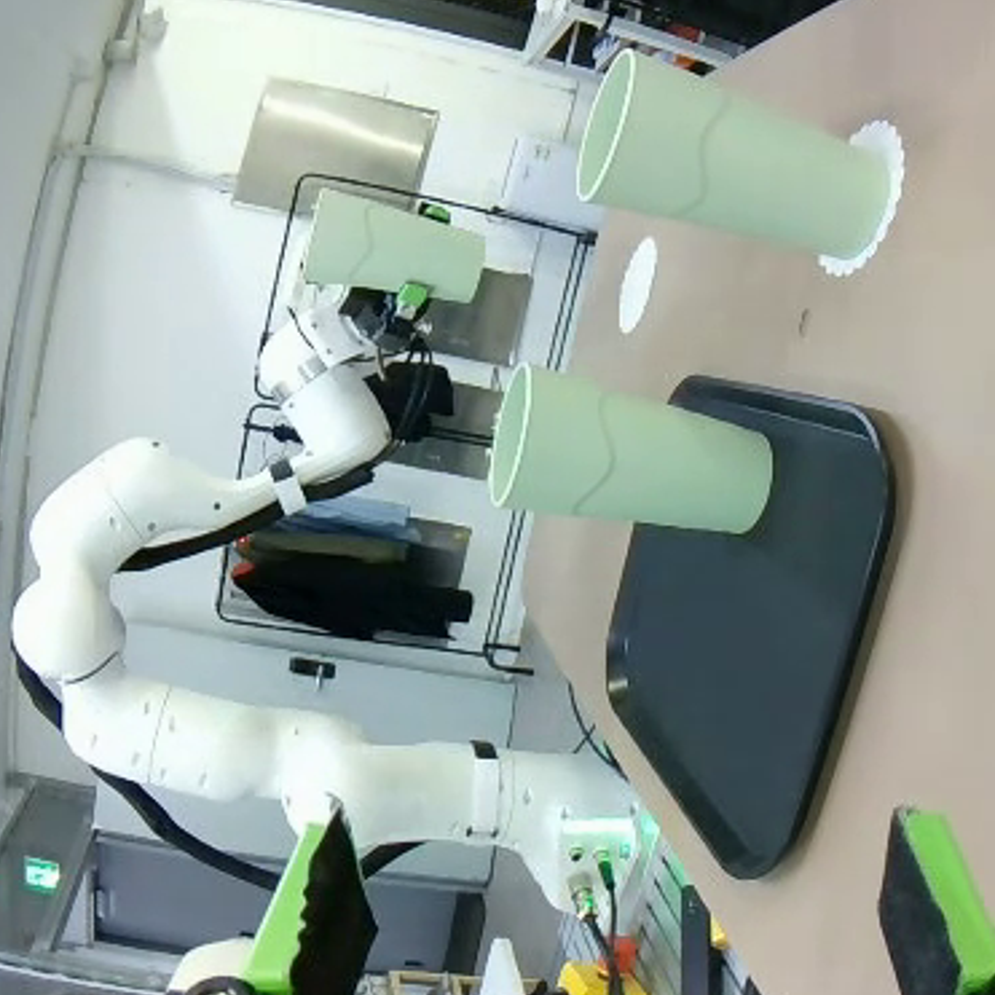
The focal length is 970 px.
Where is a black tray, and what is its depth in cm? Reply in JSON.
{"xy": [773, 677], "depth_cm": 53.8}
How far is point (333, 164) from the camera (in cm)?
387.9
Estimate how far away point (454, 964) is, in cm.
488.4
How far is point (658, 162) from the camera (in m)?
0.457
